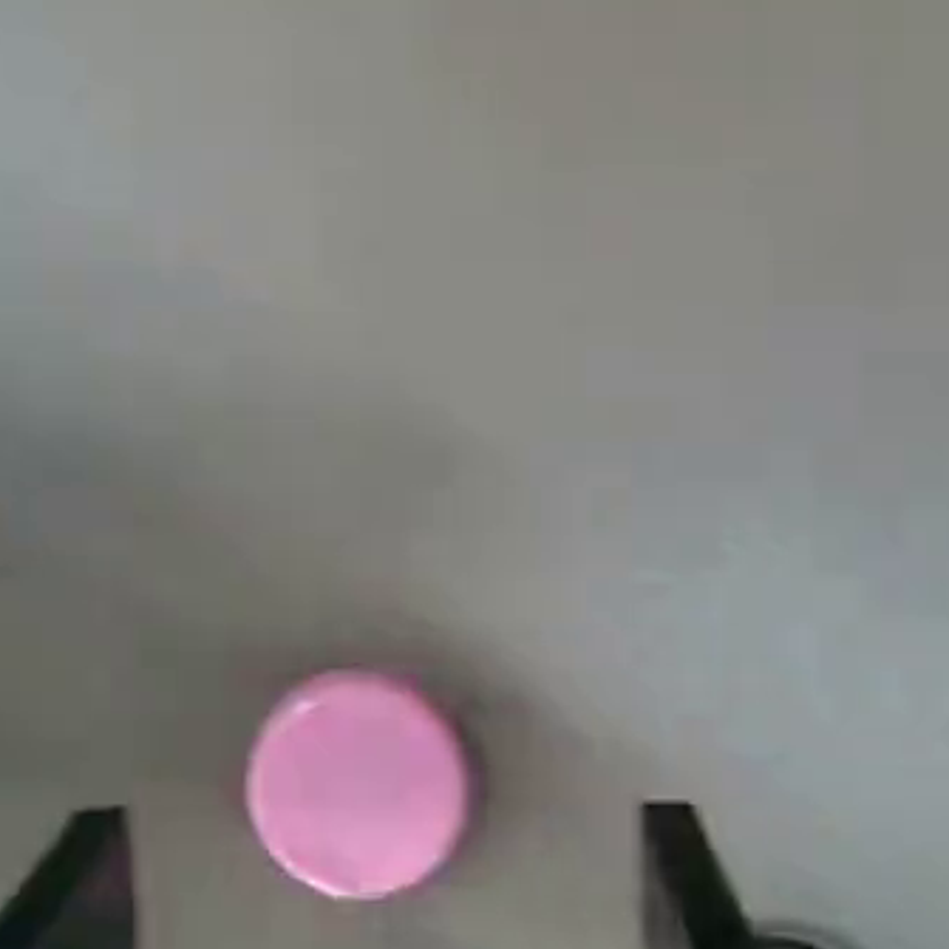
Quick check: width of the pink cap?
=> The real width of the pink cap is roughly 4.3 cm.
